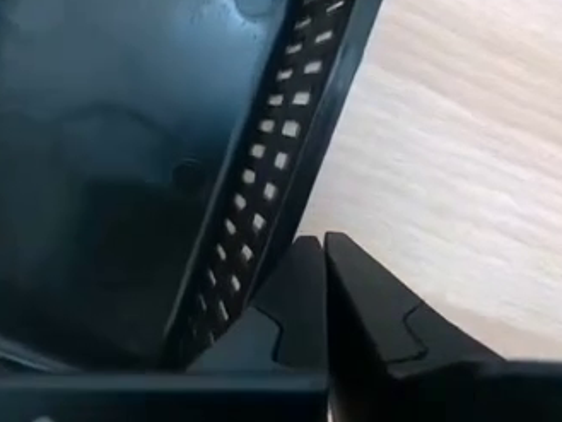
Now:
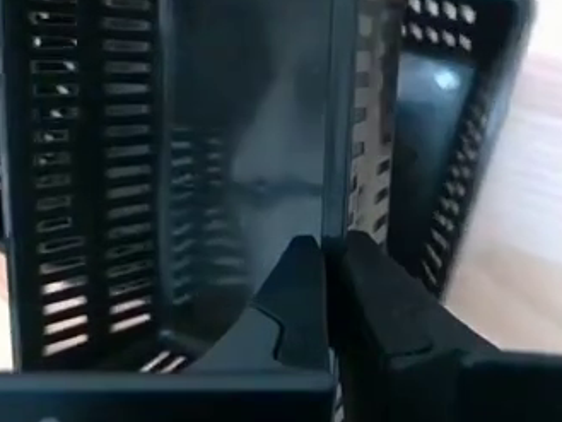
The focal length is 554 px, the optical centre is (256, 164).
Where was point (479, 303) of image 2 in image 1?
hidden
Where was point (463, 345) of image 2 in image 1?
on the gripper
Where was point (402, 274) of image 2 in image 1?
on the gripper
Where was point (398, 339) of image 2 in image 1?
on the gripper
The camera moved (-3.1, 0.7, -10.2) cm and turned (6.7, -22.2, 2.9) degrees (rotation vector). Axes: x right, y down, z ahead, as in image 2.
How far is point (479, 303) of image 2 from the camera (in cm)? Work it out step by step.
Same point in image 1: hidden, so can't triangulate
Depth ≈ 26.8 cm
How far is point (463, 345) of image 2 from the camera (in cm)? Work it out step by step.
Same point in image 1: it moves with the camera, so can't triangulate
Depth ≈ 6.2 cm
